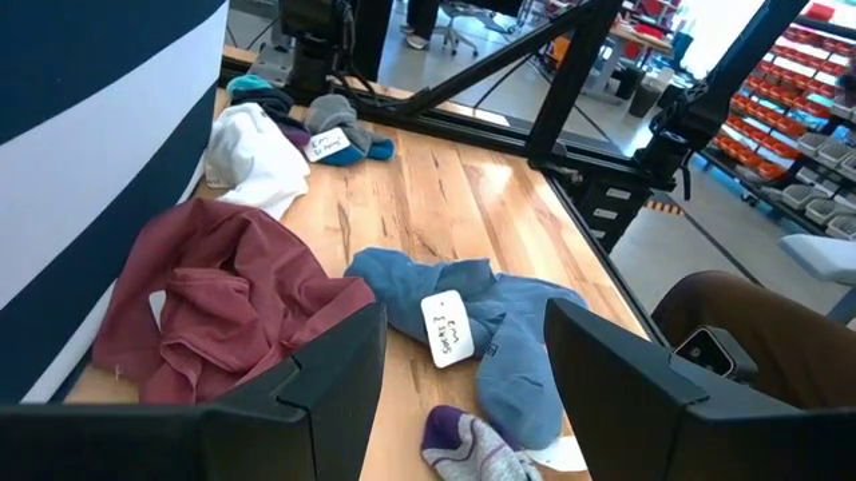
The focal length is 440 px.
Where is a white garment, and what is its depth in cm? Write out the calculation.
Location: (254, 161)
Opposite edges: (228, 186), (283, 136)
Span in pixels = sqrt((283 - 228)^2 + (186 - 136)^2) = 74 px
Actual span: about 7.1 cm
Distance = focal length * actual span / span in pixels = 440 * 7.1 / 74 = 42.2 cm
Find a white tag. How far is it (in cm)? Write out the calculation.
Location: (444, 311)
Opposite edges: (439, 293), (455, 362)
Span in pixels = sqrt((455 - 439)^2 + (362 - 293)^2) = 71 px
Actual span: about 5.1 cm
Distance = focal length * actual span / span in pixels = 440 * 5.1 / 71 = 31.6 cm
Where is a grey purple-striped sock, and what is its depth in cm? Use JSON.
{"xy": [468, 453], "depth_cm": 24.2}
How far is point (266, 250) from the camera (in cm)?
29.9
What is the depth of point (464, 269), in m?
0.339
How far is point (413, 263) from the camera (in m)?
0.336
